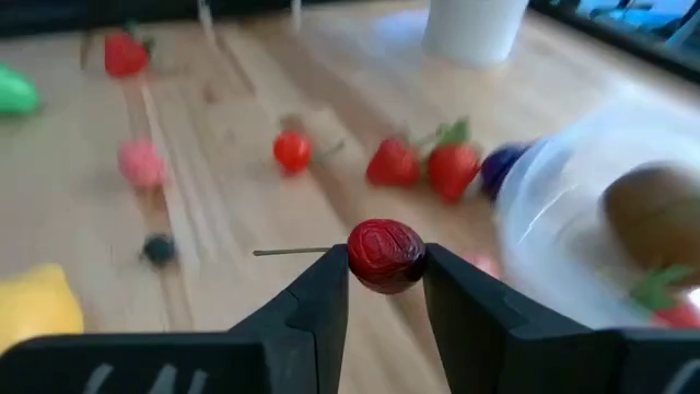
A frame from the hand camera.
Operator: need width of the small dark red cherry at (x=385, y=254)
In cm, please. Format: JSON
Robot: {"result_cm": 2.1}
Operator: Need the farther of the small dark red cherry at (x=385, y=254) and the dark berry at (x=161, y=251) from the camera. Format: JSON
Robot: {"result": "dark berry"}
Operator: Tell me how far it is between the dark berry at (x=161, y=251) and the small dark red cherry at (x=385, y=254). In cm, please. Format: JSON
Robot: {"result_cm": 13.4}
